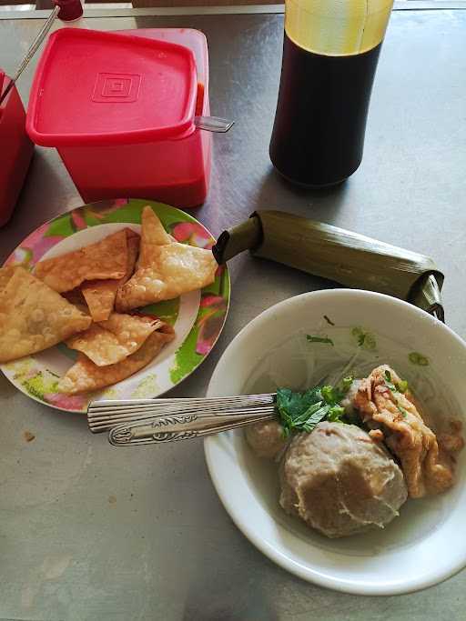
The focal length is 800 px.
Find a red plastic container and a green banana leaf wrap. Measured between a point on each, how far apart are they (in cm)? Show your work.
Red plastic container: at (125, 114), depth ~ 52.0 cm
Green banana leaf wrap: at (337, 257), depth ~ 52.8 cm
Gap in the image plane ~ 16.7 cm
Depth gap = 52.8 - 52.0 = 0.8 cm
Straight-line distance = sqrt(gap in the image plane**2 + depth gap**2) = sqrt(16.7**2 + 0.8**2) = 16.7 cm
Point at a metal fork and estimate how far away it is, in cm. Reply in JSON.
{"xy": [177, 416], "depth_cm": 42.4}
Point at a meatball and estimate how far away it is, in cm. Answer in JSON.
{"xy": [340, 480], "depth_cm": 41.2}
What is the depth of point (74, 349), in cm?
52.5
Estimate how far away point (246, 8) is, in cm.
69.9
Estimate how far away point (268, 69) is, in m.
0.666
